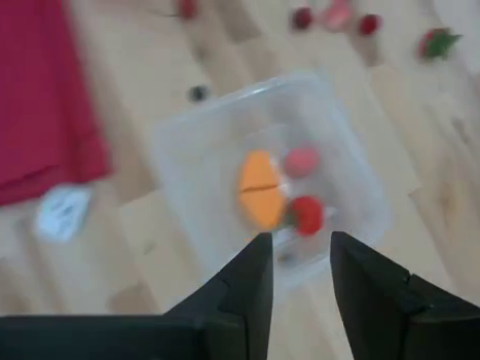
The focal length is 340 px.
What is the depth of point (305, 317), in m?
0.339
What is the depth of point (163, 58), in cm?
35.5
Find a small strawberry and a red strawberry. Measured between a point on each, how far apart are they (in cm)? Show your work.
Small strawberry: at (439, 39), depth ~ 38.3 cm
Red strawberry: at (306, 209), depth ~ 32.5 cm
Gap across the image ~ 25.0 cm
Depth gap = 38.3 - 32.5 = 5.8 cm
Straight-line distance = sqrt(gap across the image**2 + depth gap**2) = sqrt(25.0**2 + 5.8**2) = 25.7 cm
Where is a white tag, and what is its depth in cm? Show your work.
Position in the image: (65, 201)
Opposite edges: (52, 242), (69, 185)
Span in the image = sqrt((69 - 52)**2 + (242 - 185)**2) = 59 px
Actual span ~ 5.6 cm
Distance from the camera = focal length * actual span / span in the image = 340 * 5.6 / 59 = 32.3 cm
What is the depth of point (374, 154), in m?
0.379
